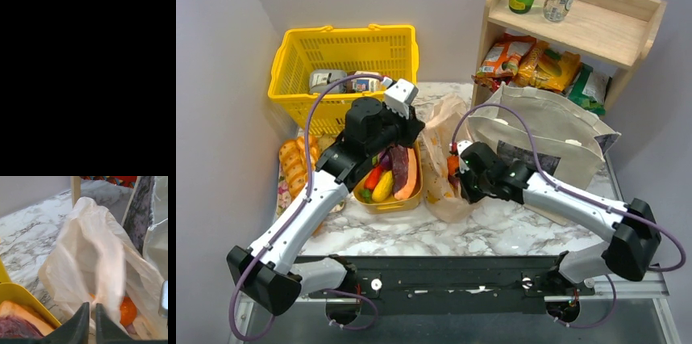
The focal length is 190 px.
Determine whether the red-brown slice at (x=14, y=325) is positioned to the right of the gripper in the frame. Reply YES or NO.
NO.
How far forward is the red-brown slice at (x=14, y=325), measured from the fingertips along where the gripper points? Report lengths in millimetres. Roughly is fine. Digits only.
82
